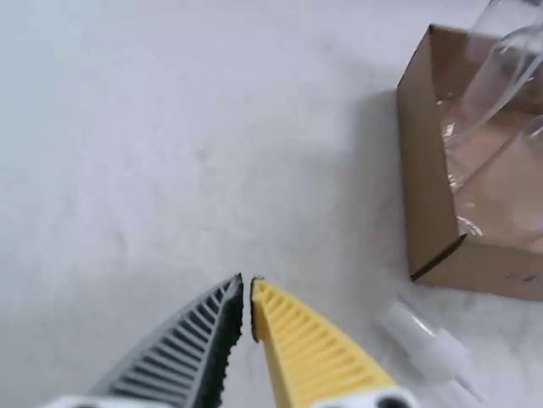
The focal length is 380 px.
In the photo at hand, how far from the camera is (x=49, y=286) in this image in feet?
0.585

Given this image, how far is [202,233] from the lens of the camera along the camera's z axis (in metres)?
0.199

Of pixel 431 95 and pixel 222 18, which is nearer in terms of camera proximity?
pixel 431 95

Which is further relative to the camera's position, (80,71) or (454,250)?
(80,71)

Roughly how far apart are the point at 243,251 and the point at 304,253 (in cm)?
3.2

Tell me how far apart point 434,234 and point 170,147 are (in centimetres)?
15.1

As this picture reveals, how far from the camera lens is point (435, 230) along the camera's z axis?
18.9cm

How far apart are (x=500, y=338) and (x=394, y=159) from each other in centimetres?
11.2

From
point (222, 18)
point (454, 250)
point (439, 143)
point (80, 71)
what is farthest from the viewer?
point (222, 18)

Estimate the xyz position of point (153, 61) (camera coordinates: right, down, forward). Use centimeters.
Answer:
(-7.9, -9.5, 25.5)

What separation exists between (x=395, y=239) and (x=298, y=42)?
0.535 ft

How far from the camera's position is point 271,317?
105 mm

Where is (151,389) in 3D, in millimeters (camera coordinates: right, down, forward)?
(-25, 38, 79)

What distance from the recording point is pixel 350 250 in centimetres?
20.5

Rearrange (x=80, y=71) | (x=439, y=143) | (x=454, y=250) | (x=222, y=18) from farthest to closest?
(x=222, y=18) > (x=80, y=71) > (x=439, y=143) > (x=454, y=250)

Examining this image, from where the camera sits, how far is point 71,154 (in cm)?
21.2

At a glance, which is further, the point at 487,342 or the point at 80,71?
the point at 80,71

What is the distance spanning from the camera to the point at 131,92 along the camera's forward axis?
0.239 m

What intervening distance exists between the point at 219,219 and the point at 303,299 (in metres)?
0.060

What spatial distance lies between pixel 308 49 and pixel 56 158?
18.3cm

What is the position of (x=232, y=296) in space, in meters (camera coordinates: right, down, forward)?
(-0.012, 0.026, 0.111)

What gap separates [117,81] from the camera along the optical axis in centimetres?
24.2

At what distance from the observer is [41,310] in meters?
0.173
